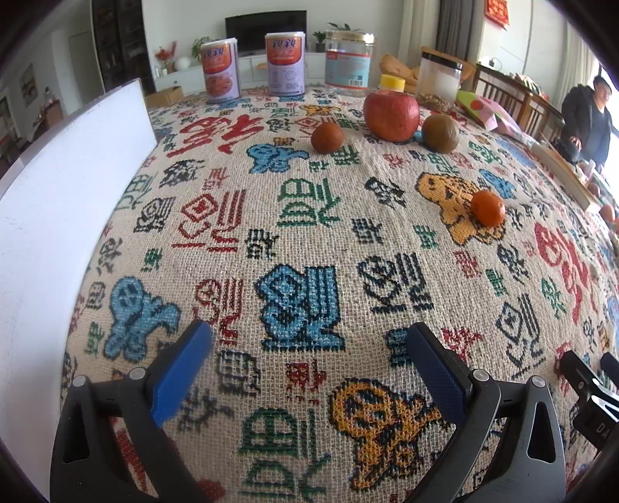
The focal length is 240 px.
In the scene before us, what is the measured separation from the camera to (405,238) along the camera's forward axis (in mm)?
148

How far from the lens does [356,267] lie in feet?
0.45

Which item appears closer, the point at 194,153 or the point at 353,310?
the point at 353,310

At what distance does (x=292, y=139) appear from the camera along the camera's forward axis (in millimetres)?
232

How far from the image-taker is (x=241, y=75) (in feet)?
6.41

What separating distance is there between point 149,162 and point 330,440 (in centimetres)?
30.5

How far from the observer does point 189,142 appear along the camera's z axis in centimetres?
24.0

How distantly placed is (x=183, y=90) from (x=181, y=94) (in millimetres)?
107

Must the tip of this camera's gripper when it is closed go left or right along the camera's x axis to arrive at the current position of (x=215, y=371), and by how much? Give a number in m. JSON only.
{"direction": "left", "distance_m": 0.043}

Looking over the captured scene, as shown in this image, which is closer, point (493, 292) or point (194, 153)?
point (493, 292)

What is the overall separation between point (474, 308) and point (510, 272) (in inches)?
2.30

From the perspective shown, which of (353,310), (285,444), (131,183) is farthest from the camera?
(131,183)

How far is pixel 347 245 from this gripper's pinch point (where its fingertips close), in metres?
0.05

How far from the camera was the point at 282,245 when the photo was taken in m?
0.15

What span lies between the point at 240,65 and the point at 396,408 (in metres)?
2.84

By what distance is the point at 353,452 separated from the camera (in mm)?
77

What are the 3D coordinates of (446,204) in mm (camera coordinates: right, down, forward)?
(117, -43, 172)

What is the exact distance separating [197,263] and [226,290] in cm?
2.9

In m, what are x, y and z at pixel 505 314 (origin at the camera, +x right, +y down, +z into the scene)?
(0.131, 0.038, 0.112)

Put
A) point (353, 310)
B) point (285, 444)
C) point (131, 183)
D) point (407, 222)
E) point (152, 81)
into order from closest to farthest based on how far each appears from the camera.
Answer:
1. point (285, 444)
2. point (353, 310)
3. point (407, 222)
4. point (131, 183)
5. point (152, 81)

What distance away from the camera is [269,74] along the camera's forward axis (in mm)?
309

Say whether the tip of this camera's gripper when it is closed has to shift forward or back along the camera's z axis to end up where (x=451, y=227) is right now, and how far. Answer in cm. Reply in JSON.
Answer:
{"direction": "forward", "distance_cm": 2.6}

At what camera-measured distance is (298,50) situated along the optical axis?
10.67 inches

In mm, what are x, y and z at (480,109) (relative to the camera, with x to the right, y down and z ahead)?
(343, -288, 308)

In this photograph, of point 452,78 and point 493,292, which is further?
point 452,78

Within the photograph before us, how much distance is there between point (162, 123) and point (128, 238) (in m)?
0.28

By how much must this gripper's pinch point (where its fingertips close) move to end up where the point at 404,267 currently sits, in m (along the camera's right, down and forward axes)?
(0.059, -0.028, 0.004)
